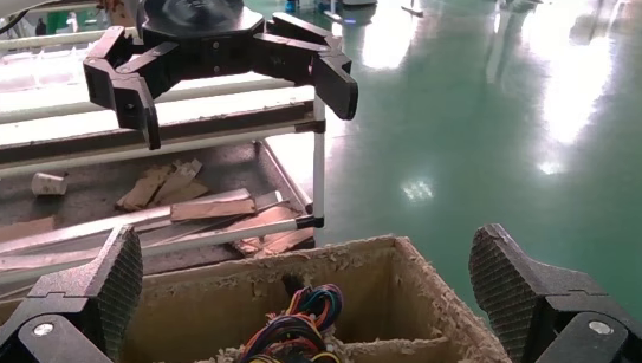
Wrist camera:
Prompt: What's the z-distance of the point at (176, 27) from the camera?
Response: 33.0 cm.

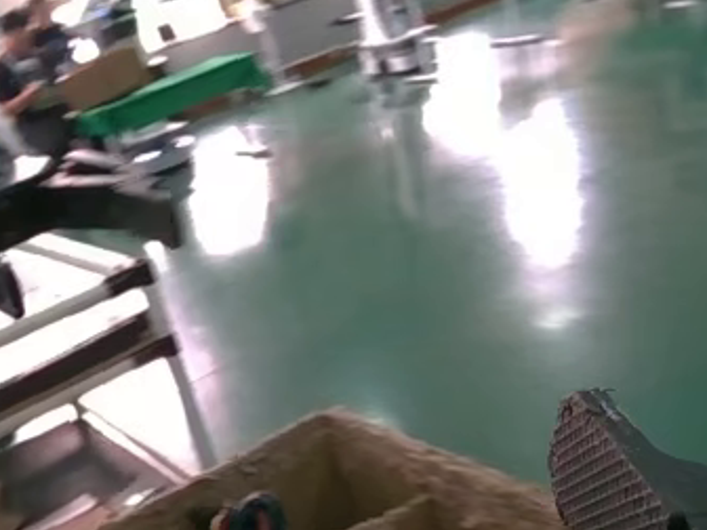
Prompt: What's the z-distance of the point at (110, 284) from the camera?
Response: 128.3 cm.

